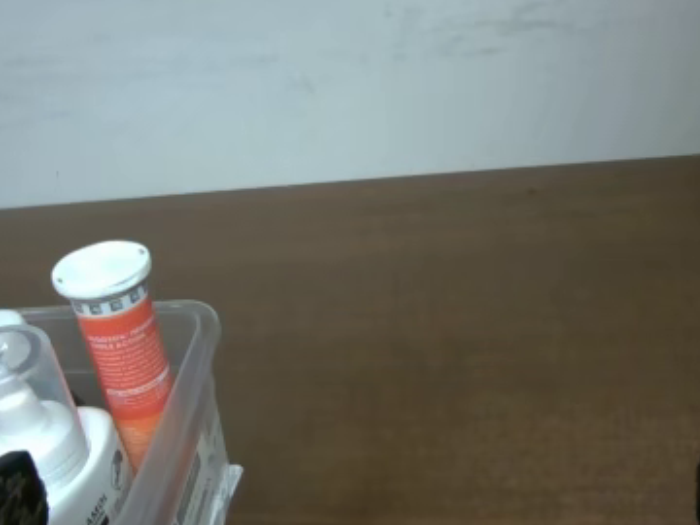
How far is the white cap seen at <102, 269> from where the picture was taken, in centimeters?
22.6 centimeters, roughly.
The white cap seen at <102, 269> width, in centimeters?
I'd say 3.3 centimeters.
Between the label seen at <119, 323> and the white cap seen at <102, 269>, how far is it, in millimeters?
That's roughly 21 millimeters.
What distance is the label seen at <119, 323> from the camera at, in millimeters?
Roughly 227 millimeters from the viewpoint.
